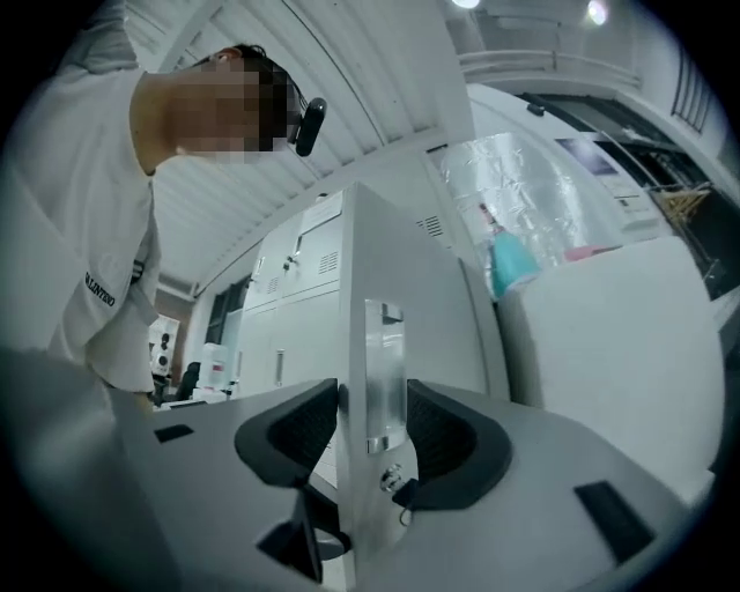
What's the range from the camera to the spot at <280, 359>? Answer: About 47.2 cm.
What's the range from the camera to the spot at <417, 202>? Answer: About 43.3 cm.
What's the range from the camera to the spot at <242, 387>? Answer: About 52.9 cm.
What's the range from the camera to the spot at <253, 228>? Answer: About 206.3 cm.
